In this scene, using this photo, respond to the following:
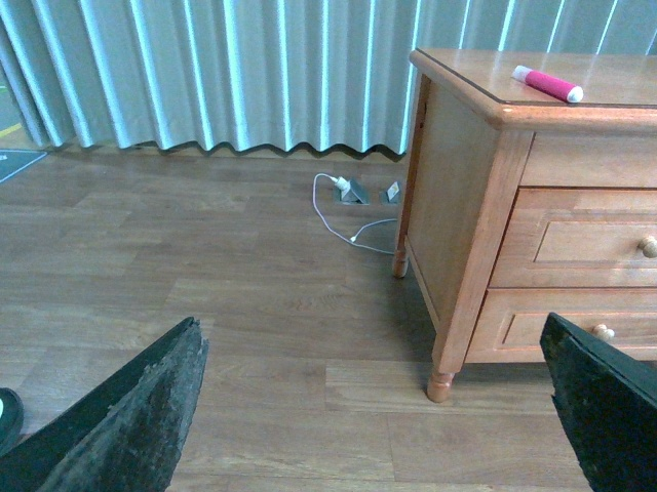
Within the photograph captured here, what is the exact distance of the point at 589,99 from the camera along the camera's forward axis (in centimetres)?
42.4

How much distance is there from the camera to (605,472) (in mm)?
79

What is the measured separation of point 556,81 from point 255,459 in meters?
0.636

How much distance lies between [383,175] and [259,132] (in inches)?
20.60

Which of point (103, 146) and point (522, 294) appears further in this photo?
point (103, 146)

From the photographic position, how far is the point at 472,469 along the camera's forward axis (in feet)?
2.002

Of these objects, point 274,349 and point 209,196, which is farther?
point 209,196

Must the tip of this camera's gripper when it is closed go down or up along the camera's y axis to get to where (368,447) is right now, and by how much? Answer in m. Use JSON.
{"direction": "down", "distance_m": 0.288}

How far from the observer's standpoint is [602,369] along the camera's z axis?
78 millimetres

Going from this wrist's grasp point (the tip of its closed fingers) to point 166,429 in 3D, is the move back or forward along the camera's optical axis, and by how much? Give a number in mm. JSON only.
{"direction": "back", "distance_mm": 21}

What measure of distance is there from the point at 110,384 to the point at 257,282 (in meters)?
0.919

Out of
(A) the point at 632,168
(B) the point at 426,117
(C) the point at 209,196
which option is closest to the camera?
(A) the point at 632,168

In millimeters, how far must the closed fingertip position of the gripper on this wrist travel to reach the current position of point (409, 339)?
769

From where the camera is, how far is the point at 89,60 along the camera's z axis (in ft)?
4.733

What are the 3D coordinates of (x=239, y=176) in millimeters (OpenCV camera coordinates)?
(-318, -272, 1476)

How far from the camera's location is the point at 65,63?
1.429 m

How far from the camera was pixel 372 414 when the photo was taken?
0.687 m

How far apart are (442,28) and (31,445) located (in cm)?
158.2

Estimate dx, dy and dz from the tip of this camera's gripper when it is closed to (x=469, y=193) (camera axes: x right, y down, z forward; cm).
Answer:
(16.7, -9.2, 40.9)

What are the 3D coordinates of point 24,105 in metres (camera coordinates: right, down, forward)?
(-1.135, -0.551, 1.516)

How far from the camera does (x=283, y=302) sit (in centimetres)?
92.4

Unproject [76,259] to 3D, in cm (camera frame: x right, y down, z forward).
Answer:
(-64.0, 1.9, 103.4)

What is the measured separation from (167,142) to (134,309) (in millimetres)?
929

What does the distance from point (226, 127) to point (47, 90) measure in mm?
658

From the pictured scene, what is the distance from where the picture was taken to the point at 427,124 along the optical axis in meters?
0.721

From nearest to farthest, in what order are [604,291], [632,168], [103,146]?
1. [632,168]
2. [604,291]
3. [103,146]

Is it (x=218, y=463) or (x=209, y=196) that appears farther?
(x=209, y=196)
